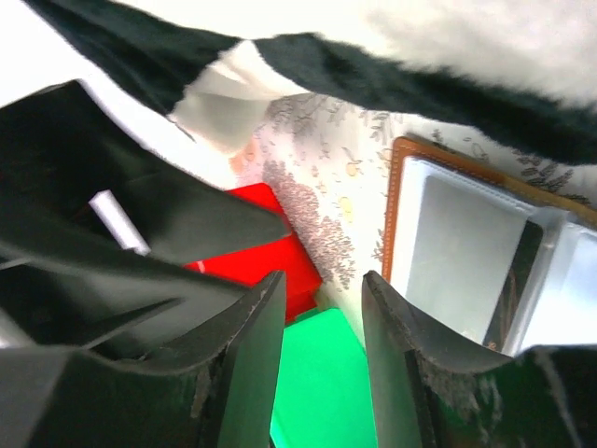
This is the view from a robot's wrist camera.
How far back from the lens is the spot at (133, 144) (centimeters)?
It's roughly 19.5 centimeters from the lens.

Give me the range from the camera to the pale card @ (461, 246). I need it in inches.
Somewhere near 6.4 inches.

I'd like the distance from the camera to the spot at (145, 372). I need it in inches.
Depth: 1.6 inches.

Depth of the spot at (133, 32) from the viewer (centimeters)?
About 15.7 centimeters.

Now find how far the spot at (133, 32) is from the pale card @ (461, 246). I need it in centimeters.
Looks like 15.4 centimeters.

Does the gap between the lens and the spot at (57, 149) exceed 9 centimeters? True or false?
True.

